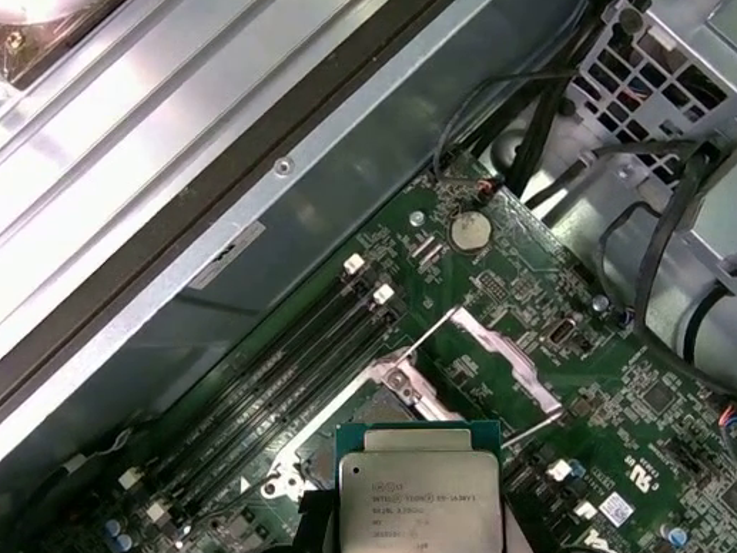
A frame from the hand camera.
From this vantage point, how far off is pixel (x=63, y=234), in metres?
0.322 metres
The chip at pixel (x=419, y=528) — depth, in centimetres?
14.8 centimetres
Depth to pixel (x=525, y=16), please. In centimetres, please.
21.6 centimetres
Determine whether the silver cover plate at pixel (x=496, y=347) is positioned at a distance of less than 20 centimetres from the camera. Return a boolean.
false
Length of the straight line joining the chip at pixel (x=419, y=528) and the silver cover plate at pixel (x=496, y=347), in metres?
0.143 metres
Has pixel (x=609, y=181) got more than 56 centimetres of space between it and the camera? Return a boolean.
false
